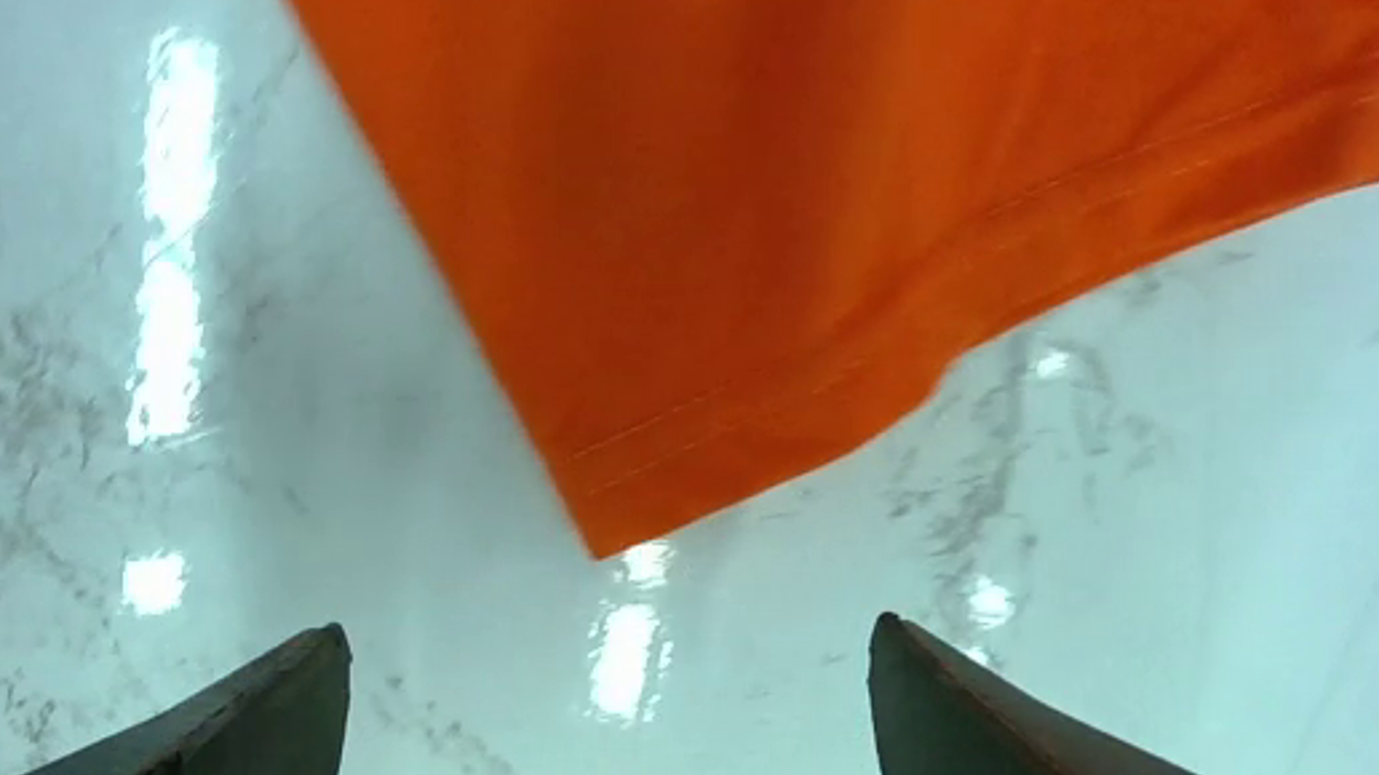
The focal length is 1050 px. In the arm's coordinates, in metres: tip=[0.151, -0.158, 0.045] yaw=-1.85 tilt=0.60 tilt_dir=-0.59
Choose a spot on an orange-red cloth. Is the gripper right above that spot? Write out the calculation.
Orange-red cloth: at (738, 145)
Where the gripper would land: (561, 568)
Gap right in the picture ≈ 0.027 m
Gap up in the picture ≈ 0.069 m
Picture right, in the arm's axes = (cos(yaw), sin(yaw)) = (cos(-1.85), sin(-1.85)) = (-0.276, -0.961)
Picture up, in the arm's axes = (-sin(yaw), cos(yaw)) = (0.961, -0.276)
Move = gap right · picture right + gap up · picture up = 0.027 · (-0.276, -0.961) + 0.069 · (0.961, -0.276) = (0.059, -0.045) m
Goal = tip + move = (0.151, -0.158) + (0.059, -0.045) = (0.210, -0.203) m
Length of the move = √(0.059² + (-0.045)²) = 0.074 m
Lined up (within 0.02 m)? 0.074 ≥ 0.02, so no
